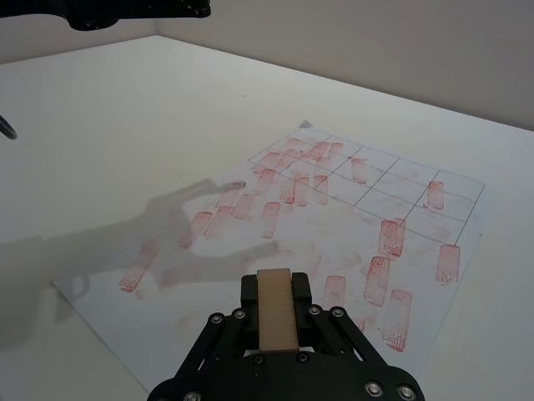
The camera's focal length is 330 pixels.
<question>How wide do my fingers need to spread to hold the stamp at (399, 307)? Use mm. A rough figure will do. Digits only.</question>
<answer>14</answer>
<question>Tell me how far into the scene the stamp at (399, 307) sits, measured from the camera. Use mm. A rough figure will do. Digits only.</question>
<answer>195</answer>
